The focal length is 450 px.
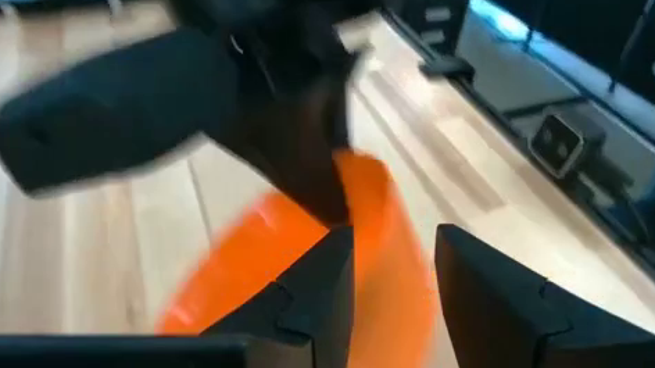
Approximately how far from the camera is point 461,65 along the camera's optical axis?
18.99 inches

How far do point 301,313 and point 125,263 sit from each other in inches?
10.49

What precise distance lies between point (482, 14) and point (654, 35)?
3.408 ft

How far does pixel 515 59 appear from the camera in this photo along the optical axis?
7.456 feet

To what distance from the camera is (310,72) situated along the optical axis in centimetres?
16.2

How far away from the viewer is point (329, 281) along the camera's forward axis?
75mm

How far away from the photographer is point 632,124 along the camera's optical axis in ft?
6.25

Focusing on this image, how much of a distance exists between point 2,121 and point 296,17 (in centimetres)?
9.2

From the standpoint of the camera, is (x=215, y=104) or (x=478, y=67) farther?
(x=478, y=67)

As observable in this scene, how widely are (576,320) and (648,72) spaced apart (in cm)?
239.0

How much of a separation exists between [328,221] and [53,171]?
108 mm

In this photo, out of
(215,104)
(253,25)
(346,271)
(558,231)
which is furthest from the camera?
(558,231)

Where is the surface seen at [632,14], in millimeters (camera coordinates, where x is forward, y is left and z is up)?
(1884, -1362, 757)

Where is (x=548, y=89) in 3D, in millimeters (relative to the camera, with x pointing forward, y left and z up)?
(2076, -1065, 453)

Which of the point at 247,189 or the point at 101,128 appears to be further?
the point at 247,189

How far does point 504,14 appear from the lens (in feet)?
8.38

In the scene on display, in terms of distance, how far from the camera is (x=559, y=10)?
87.03 inches

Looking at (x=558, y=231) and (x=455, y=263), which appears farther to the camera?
(x=558, y=231)

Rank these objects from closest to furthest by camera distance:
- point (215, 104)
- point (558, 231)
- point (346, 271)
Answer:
point (346, 271) → point (215, 104) → point (558, 231)

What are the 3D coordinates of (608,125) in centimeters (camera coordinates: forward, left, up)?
(190.8, -125.4, 25.9)

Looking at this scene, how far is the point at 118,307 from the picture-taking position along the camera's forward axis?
0.905 ft

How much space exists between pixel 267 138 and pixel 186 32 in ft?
0.20

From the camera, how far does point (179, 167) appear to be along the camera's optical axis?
1.188 feet
